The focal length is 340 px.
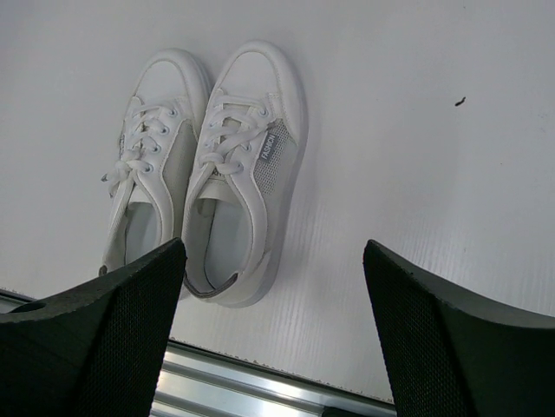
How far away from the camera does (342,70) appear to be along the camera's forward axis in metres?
0.324

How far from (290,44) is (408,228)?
21.1cm

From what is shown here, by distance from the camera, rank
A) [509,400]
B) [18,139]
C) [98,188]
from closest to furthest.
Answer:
[509,400] < [98,188] < [18,139]

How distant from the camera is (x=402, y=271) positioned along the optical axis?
10.7 cm

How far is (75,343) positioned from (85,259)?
0.323m

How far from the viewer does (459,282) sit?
288mm

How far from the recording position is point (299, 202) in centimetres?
31.8

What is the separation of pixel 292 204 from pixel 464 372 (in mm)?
253

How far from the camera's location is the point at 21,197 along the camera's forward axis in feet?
1.226

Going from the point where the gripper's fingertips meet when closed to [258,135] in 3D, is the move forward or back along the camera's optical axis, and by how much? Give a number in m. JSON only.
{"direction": "forward", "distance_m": 0.122}

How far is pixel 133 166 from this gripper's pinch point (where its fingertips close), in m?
0.160

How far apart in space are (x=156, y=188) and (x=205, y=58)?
16.7 cm

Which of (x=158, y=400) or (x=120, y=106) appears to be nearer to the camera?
(x=158, y=400)

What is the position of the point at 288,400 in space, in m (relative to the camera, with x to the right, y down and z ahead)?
(0.008, 0.172, 0.302)

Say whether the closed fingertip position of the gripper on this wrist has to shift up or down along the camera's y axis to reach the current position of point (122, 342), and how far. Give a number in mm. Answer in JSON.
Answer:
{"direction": "down", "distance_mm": 19}

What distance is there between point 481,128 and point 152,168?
11.12 inches

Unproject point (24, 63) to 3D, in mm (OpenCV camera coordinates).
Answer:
(-296, -168, 392)

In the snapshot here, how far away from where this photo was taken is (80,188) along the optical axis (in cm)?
36.1

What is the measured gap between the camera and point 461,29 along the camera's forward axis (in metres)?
0.309

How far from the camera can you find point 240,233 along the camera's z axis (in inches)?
12.38

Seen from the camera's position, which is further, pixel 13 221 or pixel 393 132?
pixel 13 221

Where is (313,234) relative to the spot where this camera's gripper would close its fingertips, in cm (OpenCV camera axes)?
(3.5, 0.6, 16.4)

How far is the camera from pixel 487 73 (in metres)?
0.301

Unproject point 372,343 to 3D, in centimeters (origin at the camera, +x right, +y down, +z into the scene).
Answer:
(8.2, 11.8, 29.5)

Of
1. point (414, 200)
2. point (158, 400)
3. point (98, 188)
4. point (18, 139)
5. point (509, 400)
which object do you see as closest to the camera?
point (509, 400)

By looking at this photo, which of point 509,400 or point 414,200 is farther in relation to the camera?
point 414,200

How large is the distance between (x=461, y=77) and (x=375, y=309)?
26.4cm
